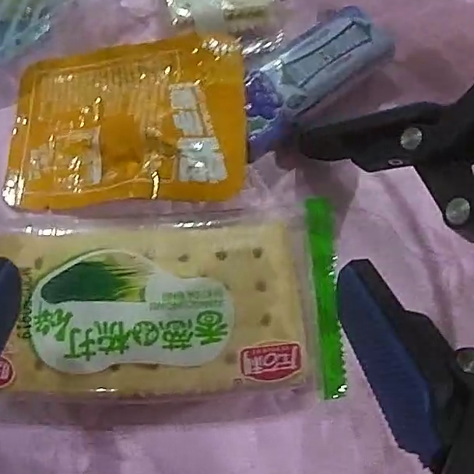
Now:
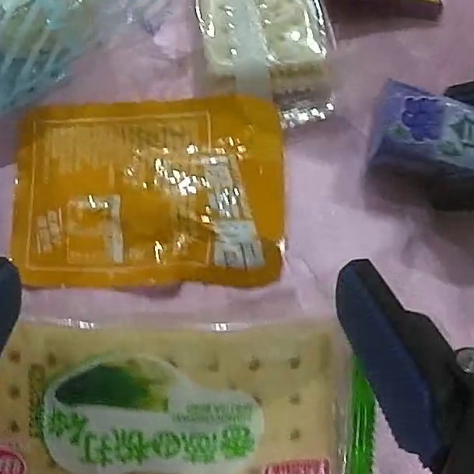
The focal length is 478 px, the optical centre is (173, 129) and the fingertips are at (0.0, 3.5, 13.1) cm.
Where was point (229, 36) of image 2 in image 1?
out of view
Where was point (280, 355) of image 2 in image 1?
[244, 245]
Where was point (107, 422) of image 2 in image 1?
[90, 316]
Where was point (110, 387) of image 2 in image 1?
[92, 283]
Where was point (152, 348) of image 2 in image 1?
[128, 244]
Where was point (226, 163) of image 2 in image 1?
[190, 88]
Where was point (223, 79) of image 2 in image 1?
[184, 24]
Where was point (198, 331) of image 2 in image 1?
[168, 229]
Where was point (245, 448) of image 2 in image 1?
[219, 333]
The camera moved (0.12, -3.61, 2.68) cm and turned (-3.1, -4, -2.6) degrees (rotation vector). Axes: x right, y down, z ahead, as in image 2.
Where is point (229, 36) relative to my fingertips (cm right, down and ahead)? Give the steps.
Match in image 1: out of view, so can't triangulate
Depth by eye ≈ 17.4 cm
Right of the camera = (x - centre x) × depth / focal length = (229 - 173) × 17.4 / 478 = 2.0 cm
Down from the camera = (y - centre y) × depth / focal length = (36 - 129) × 17.4 / 478 = -3.4 cm
From the fingertips = (right, down, depth) - fingertips = (2.0, -3.4, 17.4) - (0.0, 3.5, 13.1) = (2.0, -6.9, 4.3) cm
Would the fingertips close on that exact spot? no
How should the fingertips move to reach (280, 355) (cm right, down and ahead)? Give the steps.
Match in image 1: (244, 245)
Lens distortion: too large to triangulate
Depth by eye ≈ 13.1 cm
Right of the camera ≈ 3.2 cm
Down from the camera ≈ 6.9 cm
From the fingertips = (right, down, depth) - fingertips = (3.2, 6.9, 13.1) - (0.0, 3.5, 13.1) = (3.2, 3.4, 0.0) cm
Would the fingertips close on that exact spot? no
